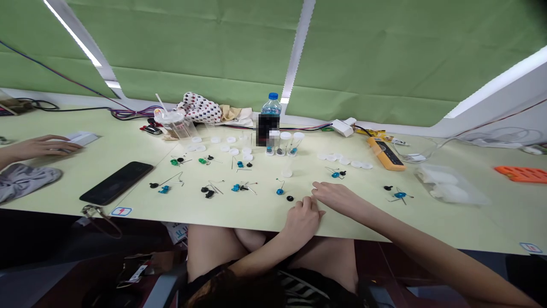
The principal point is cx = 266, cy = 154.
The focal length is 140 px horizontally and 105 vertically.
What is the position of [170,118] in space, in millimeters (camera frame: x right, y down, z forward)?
(-346, -174, 491)

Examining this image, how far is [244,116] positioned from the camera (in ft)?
2.100

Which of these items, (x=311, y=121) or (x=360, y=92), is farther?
(x=311, y=121)

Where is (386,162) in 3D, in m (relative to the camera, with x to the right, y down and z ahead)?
(0.449, 0.036, 0.504)

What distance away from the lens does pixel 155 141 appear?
54.0 cm

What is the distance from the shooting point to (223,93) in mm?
579

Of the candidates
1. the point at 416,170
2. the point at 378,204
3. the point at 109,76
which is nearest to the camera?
the point at 378,204

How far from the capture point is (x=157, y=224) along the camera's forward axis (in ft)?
2.756

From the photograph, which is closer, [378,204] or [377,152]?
[378,204]

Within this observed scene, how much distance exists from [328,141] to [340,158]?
12.4cm

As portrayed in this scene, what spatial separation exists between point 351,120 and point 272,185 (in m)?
0.513

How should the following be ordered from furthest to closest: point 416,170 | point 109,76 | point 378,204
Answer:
point 109,76, point 416,170, point 378,204

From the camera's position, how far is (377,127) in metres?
0.700

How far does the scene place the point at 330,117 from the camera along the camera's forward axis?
61.9 cm

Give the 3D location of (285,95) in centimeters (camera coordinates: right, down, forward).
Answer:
(8.2, -32.7, 56.6)

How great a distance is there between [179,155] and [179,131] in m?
0.131

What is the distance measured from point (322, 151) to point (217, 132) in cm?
45.5

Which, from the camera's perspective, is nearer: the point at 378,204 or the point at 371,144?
the point at 378,204

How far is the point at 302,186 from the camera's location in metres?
0.418

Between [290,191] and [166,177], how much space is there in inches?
15.03

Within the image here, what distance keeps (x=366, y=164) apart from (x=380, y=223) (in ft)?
1.089

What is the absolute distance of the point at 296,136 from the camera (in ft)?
1.418

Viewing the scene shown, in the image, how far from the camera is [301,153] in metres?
0.535
